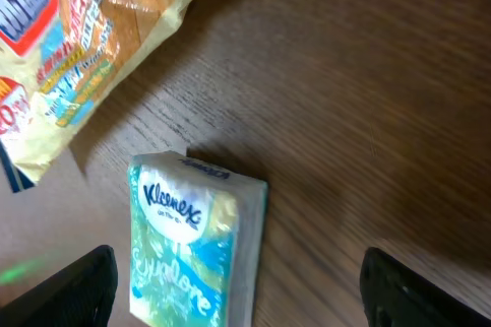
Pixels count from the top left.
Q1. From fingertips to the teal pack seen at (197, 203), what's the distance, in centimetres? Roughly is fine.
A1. 3 cm from the fingertips.

